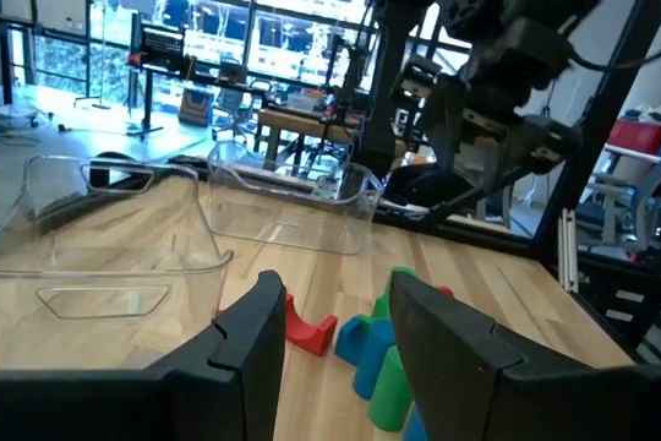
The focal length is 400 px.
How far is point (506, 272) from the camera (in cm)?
64.1
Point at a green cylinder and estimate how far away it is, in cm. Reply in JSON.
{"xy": [391, 398], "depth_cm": 29.1}
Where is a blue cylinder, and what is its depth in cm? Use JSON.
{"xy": [380, 341], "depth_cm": 32.2}
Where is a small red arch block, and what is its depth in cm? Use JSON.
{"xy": [310, 336], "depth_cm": 36.7}
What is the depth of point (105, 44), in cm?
382.7
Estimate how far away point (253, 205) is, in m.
0.66
